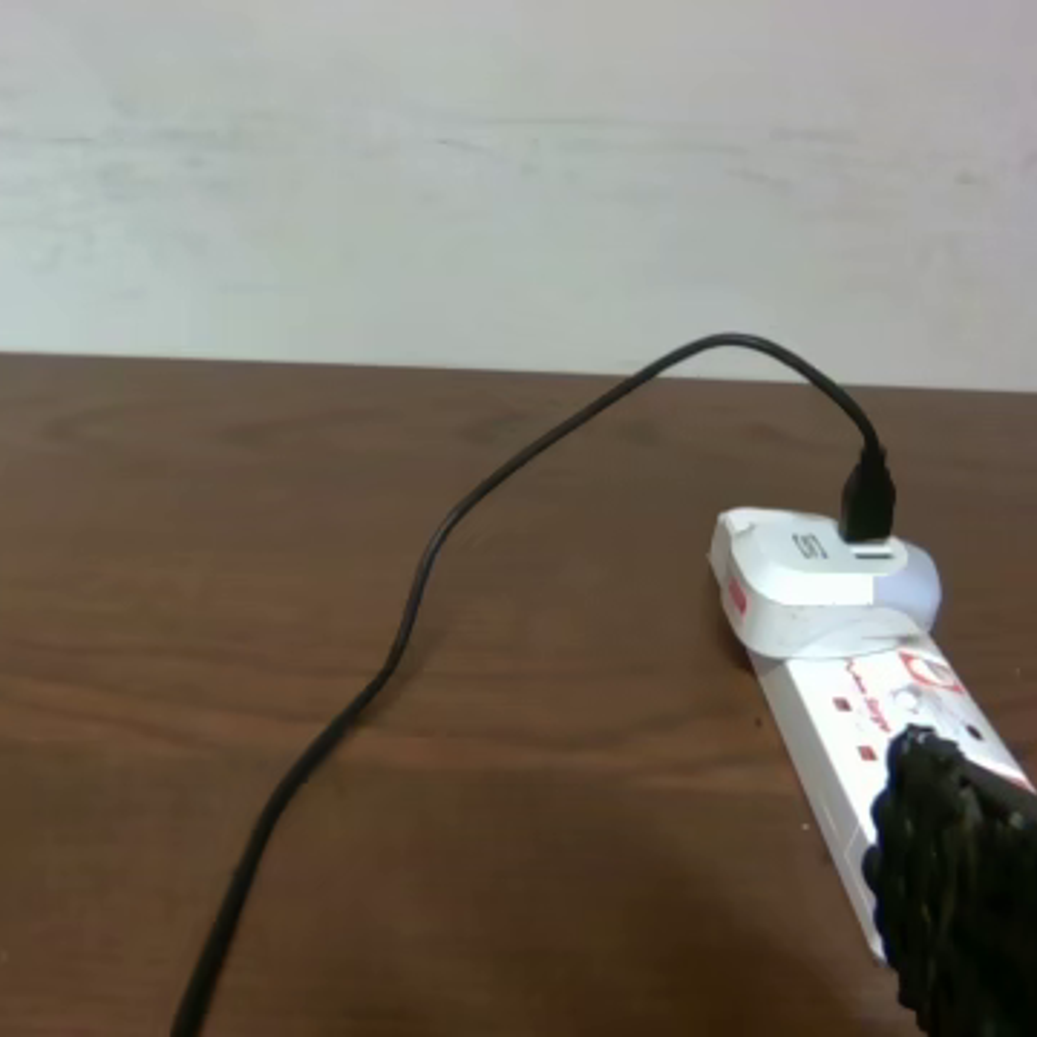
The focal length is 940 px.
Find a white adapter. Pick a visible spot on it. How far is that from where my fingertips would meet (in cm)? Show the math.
Where the fingertips would meet: pixel (389, 857), depth ≈ 9.5 cm
White adapter: pixel (825, 600), depth ≈ 32.2 cm
Forward = object depth − fingertip depth = 32.2 − 9.5 = 22.7 cm
Right of the fingertips ≈ 15.0 cm
Down from the fingertips ≈ -0.5 cm
Straight-line distance = √(forward² + right² + down²) = √(22.7² + 15.0² + (-0.5)²) = 27.2 cm
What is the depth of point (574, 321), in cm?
60.1
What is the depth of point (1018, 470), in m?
0.511
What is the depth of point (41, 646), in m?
0.378
